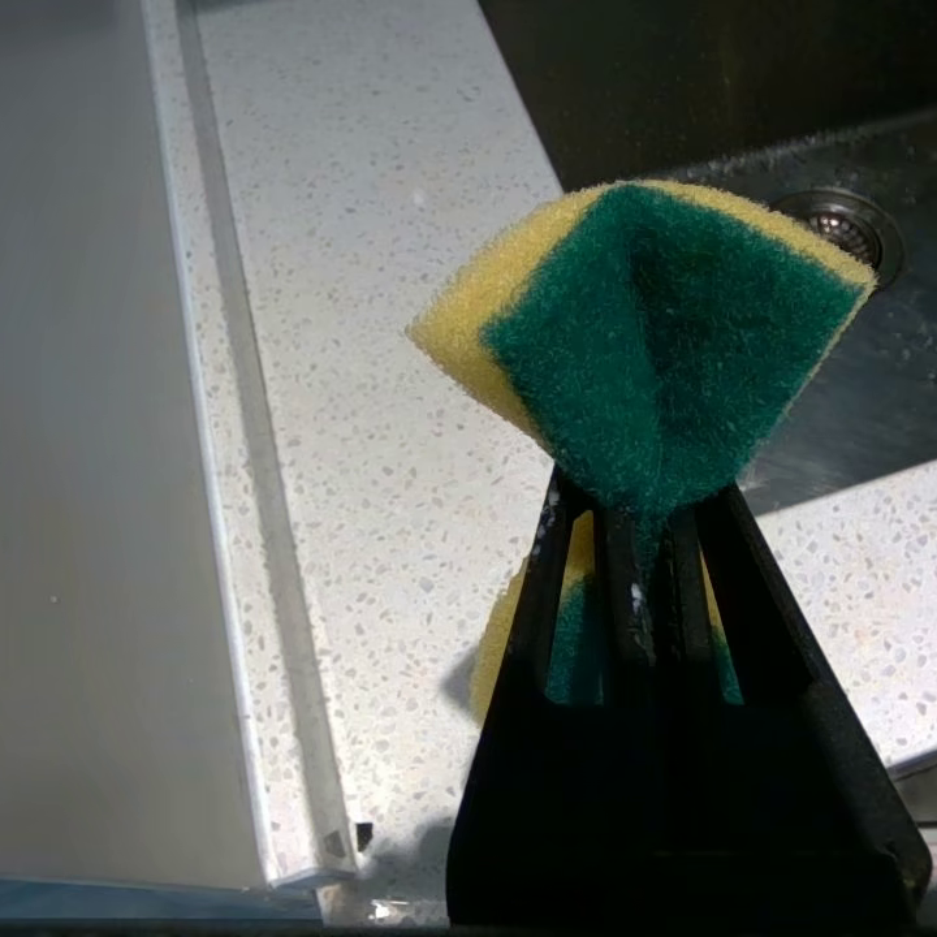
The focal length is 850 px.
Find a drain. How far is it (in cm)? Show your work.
Position in the image: (837, 212)
Endpoints: (804, 191), (901, 262)
Size in pixels = √((901 − 804)² + (262 − 191)²) = 120 px
Actual size ≈ 9.7 cm
Depth = focal length × actual size / size in pixels = 850 × 9.7 / 120 = 68.7 cm
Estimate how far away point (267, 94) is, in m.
0.443
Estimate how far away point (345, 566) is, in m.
0.321
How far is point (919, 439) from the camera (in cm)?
58.9
